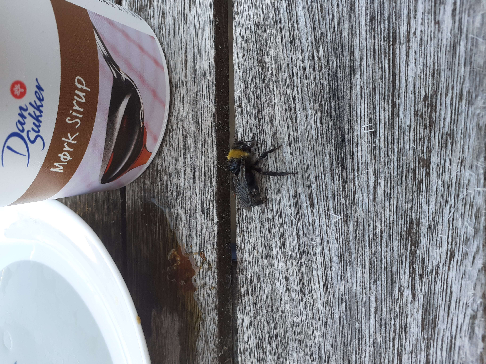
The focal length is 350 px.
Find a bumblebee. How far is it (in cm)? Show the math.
Position in the image: (248, 173)
Opposite edges: (244, 141), (251, 208)
Size in the image = sqrt((251 - 244)^2 + (208 - 141)^2) = 67 px
Actual size: about 2.1 cm
Depth = focal length * actual size / size in the image = 350 * 2.1 / 67 = 11.0 cm
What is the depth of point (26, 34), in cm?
7.4
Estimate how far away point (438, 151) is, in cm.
8.0
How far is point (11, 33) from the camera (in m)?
0.07
